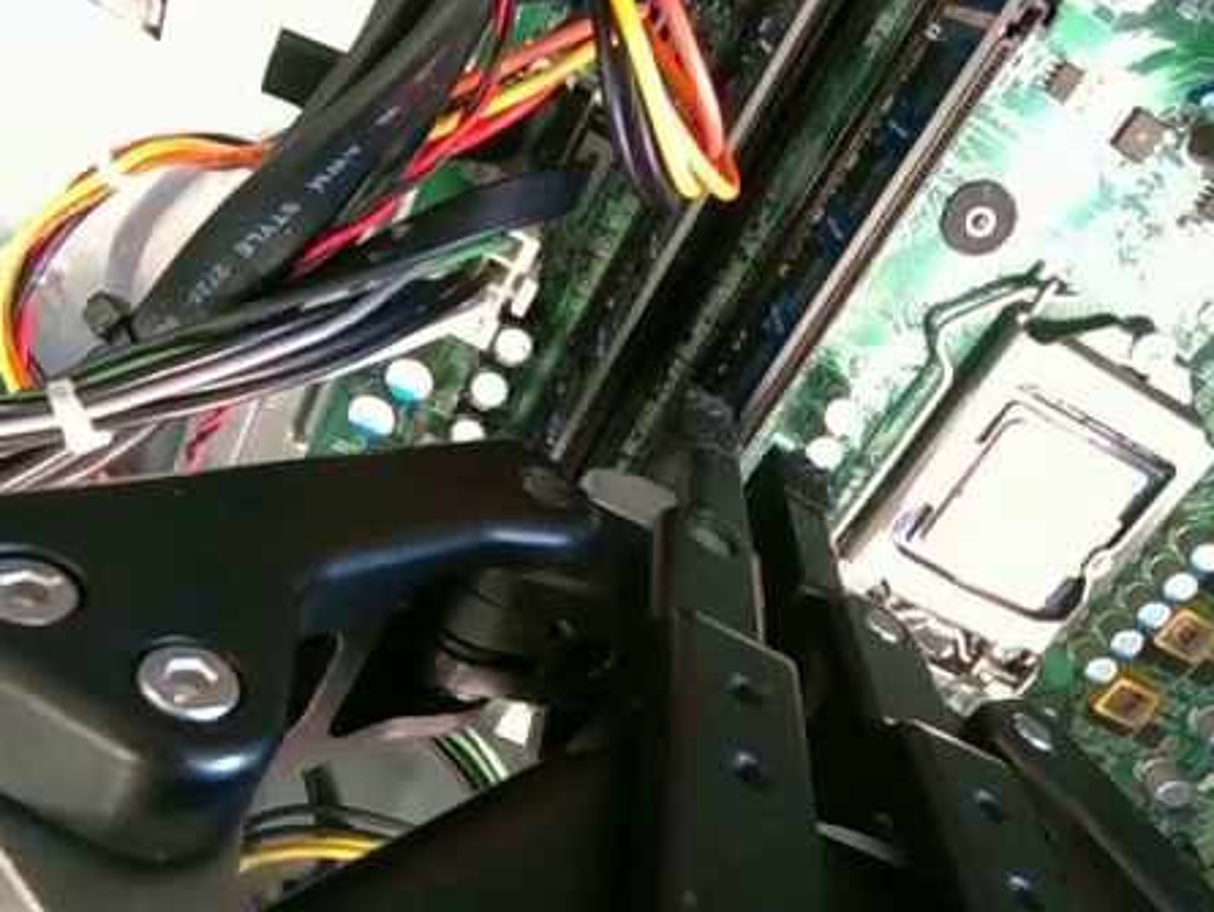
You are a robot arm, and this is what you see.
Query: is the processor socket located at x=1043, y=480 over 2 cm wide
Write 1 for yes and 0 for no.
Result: 1
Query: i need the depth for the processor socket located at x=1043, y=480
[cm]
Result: 18.9 cm.
